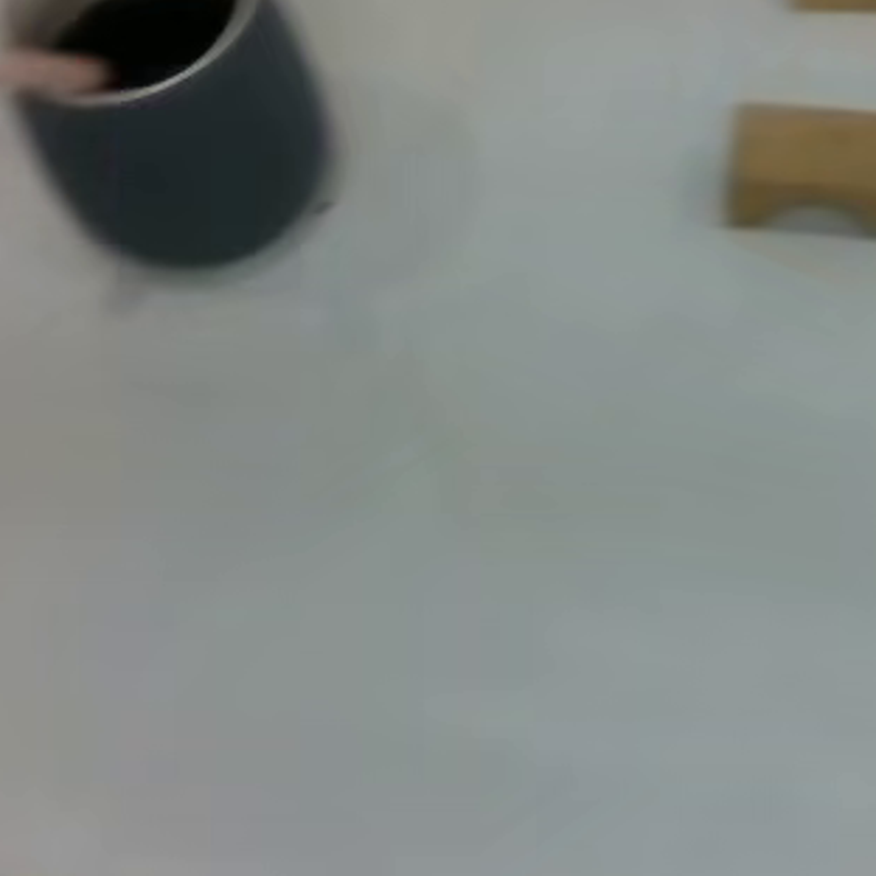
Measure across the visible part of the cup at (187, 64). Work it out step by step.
Actual size ≈ 8.4 cm
Edges: (31, 142), (285, 16)
Apparent size = √((285 - 31)² + (142 - 16)²) = 284 px
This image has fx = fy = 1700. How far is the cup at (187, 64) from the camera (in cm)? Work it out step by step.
Distance = focal length × actual size / apparent size = 1700 × 8.4 / 284 = 50.3 cm
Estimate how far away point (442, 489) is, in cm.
50.2
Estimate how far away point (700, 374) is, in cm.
51.1
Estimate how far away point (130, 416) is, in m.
0.520
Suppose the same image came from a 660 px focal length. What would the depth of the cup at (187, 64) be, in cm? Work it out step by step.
Distance = focal length × actual size / apparent size = 660 × 8.4 / 284 = 19.5 cm
